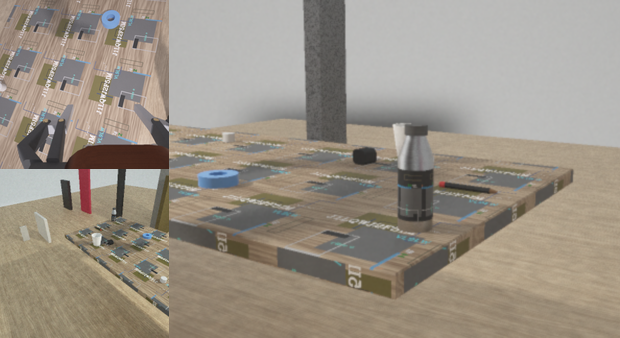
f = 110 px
The cylinder seen at (0, 87) sits 46 centimeters from the camera.
Point (52, 109) sits 41 centimeters from the camera.
Point (127, 85) sits 37 centimeters from the camera.
Point (56, 56) sits 46 centimeters from the camera.
Point (91, 103) sits 39 centimeters from the camera.
Point (11, 36) sits 54 centimeters from the camera.
The camera depth at point (71, 85) is 42 centimeters.
From the lens, point (27, 78) is about 47 centimeters away.
